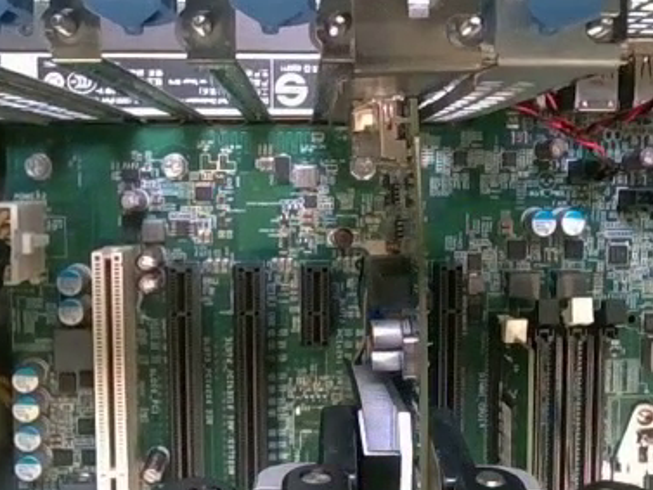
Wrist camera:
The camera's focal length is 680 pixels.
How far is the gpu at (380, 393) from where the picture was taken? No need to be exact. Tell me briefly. 0.15 metres from the camera.
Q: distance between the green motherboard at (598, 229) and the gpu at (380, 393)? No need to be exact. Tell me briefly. roughly 0.11 metres
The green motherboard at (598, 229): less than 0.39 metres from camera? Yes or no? yes
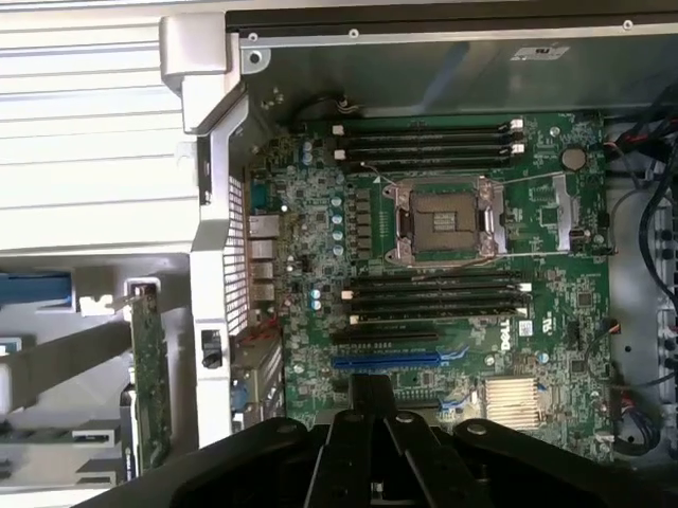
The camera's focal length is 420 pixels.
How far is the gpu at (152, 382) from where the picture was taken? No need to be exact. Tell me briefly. 0.32 metres from the camera.
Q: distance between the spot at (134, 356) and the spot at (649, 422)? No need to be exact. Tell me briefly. roughly 0.43 metres
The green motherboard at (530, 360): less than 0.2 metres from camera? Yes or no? no
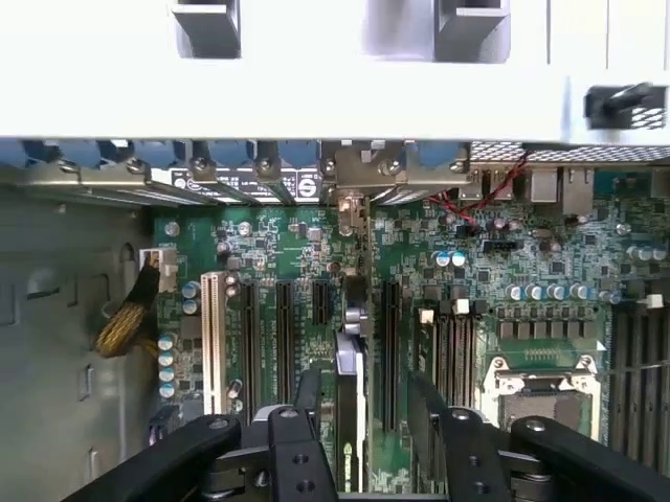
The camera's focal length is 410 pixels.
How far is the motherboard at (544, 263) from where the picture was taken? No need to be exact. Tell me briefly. 0.25 metres from the camera.
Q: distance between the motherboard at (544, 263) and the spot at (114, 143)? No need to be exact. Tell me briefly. roughly 0.23 metres
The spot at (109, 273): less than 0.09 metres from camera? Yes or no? no
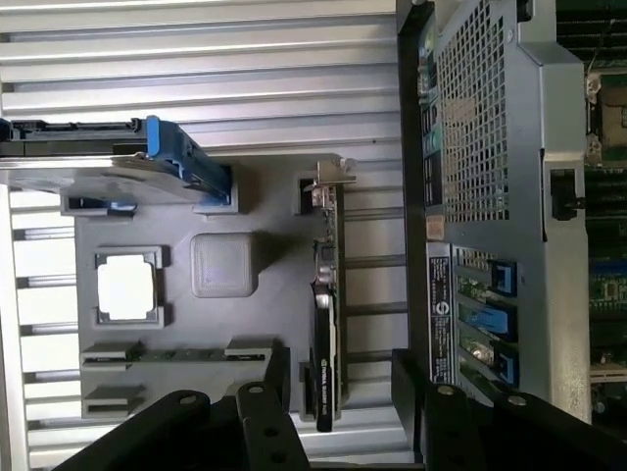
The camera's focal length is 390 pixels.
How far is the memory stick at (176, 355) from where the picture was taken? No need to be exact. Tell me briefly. 0.30 metres from the camera.
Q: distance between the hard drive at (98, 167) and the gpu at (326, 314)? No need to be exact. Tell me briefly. roughly 0.15 metres
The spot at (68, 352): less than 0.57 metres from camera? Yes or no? yes
